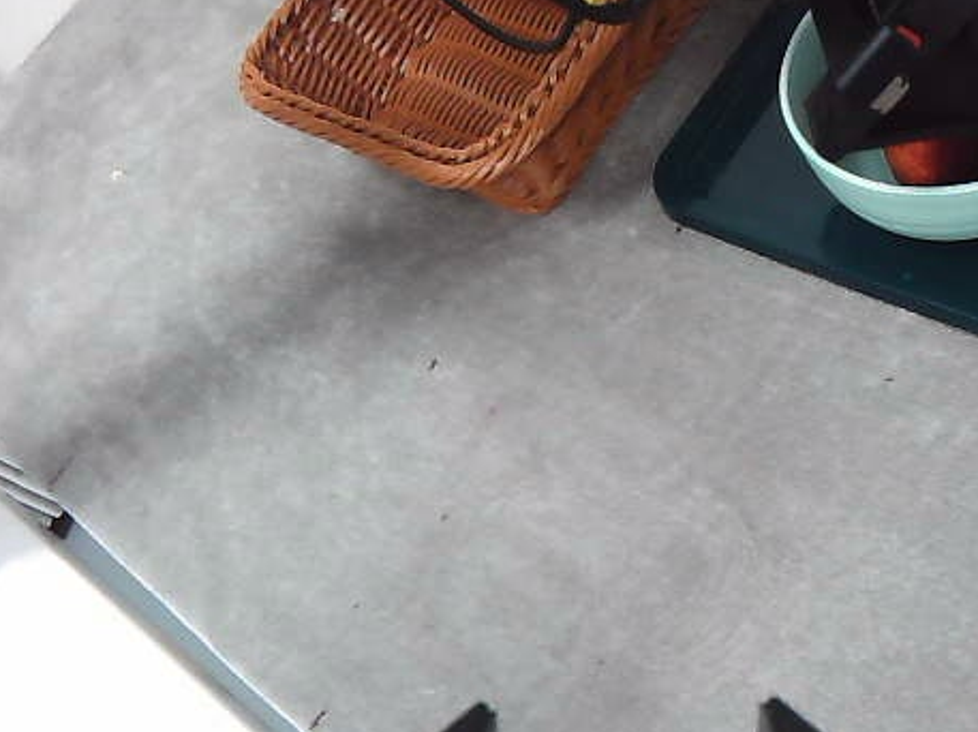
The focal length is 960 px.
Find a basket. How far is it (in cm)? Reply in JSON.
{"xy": [384, 75], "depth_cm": 50.1}
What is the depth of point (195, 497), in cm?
44.6
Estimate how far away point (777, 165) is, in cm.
39.9
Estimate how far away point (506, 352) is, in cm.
41.5
